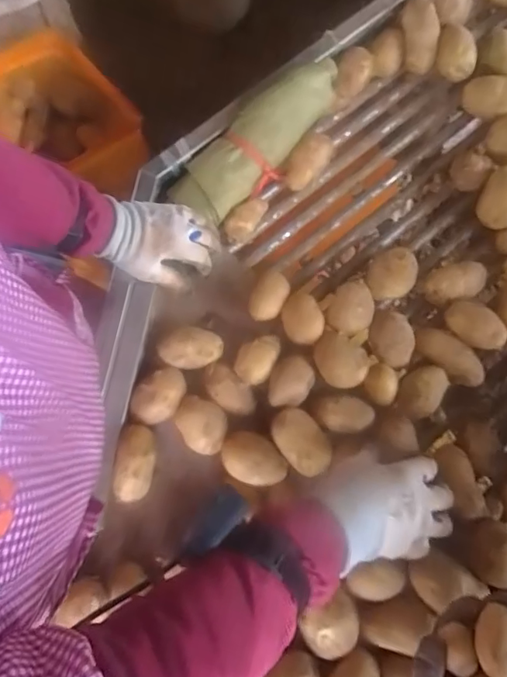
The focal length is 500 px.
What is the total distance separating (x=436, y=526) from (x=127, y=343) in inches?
15.20

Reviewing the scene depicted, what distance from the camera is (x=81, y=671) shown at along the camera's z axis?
0.27 metres

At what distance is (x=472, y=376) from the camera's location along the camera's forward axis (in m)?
0.59

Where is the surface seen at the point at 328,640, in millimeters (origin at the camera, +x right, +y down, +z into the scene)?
(76, 307, 537)

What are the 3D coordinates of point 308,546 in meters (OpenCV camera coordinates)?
(0.045, 0.169, 0.425)

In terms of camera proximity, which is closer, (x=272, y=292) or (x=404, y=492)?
(x=404, y=492)

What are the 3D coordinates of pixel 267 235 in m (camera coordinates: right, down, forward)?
(0.018, -0.141, 0.671)

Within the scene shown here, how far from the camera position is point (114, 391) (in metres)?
0.59

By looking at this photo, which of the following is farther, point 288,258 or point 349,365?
point 288,258

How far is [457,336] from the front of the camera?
0.60 m

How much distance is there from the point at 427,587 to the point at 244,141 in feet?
1.80

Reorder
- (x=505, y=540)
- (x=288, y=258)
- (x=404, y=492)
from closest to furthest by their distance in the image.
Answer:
(x=404, y=492) < (x=505, y=540) < (x=288, y=258)

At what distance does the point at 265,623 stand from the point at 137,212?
17.05 inches

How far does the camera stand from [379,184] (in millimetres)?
677

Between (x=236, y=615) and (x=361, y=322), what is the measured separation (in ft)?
1.15

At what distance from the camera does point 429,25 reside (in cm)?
66.2

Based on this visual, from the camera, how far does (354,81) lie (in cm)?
66.5

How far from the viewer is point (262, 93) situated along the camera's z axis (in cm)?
62.9

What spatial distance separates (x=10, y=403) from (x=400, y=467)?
0.36m

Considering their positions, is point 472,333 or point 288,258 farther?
point 288,258

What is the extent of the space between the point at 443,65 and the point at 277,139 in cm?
26.8

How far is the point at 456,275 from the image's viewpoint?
606mm

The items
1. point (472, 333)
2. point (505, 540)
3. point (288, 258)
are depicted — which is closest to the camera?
point (505, 540)
